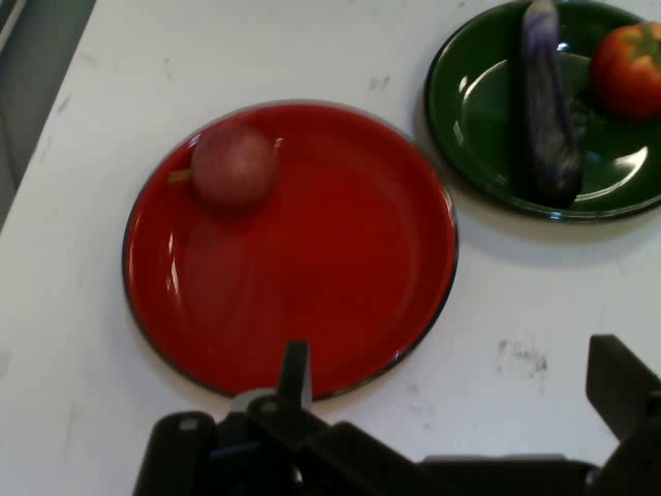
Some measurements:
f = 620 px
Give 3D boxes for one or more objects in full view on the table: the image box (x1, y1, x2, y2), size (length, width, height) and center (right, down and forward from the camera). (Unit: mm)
- red plate: [123, 103, 458, 398], [239, 231, 34], [-29, -5, 478] mm

